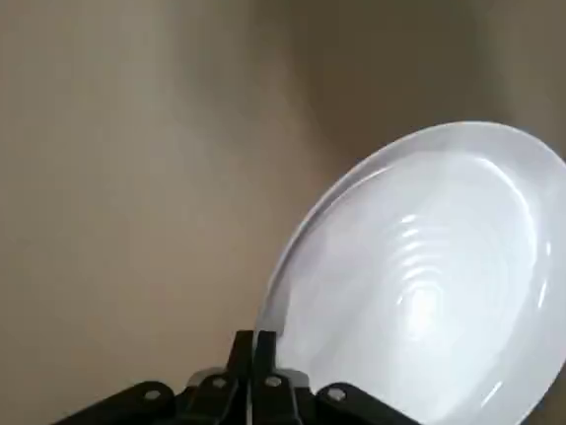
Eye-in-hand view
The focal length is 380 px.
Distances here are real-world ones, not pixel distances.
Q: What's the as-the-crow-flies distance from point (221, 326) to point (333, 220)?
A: 26.7 cm
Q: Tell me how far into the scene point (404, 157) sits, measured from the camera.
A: 15.6 cm
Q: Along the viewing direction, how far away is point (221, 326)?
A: 38.1 cm
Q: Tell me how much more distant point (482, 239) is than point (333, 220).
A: 3.3 cm
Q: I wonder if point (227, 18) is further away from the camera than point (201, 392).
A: yes
